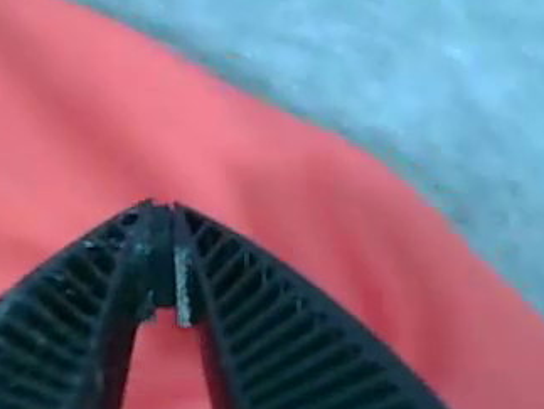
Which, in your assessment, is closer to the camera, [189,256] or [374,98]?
[189,256]

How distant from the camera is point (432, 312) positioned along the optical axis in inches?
6.77

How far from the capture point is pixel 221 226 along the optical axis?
4.84 inches

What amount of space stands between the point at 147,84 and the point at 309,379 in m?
0.079

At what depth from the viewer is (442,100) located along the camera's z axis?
161mm

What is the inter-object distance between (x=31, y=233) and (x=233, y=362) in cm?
7.7

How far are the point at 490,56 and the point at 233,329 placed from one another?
0.090 m

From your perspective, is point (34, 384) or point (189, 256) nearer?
point (34, 384)

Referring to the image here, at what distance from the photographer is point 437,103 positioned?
16.1 centimetres

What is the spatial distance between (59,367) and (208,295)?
0.023 meters

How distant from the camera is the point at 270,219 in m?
0.163

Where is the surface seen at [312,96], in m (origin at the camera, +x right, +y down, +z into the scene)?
(0.008, -0.022, 0.157)

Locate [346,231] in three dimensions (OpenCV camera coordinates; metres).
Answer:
(0.016, 0.006, 0.166)

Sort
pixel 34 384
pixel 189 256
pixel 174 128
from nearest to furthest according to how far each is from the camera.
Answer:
1. pixel 34 384
2. pixel 189 256
3. pixel 174 128

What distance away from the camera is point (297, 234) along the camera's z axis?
16.5cm

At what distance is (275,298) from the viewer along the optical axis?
0.353 feet

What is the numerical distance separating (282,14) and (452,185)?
51 mm

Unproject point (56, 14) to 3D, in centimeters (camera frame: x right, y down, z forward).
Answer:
(-4.3, -3.8, 14.7)

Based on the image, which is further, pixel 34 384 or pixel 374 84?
pixel 374 84

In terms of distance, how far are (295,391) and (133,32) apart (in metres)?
0.087

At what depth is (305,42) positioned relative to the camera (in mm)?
154

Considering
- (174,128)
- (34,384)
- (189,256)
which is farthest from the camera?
(174,128)

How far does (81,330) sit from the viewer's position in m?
0.100
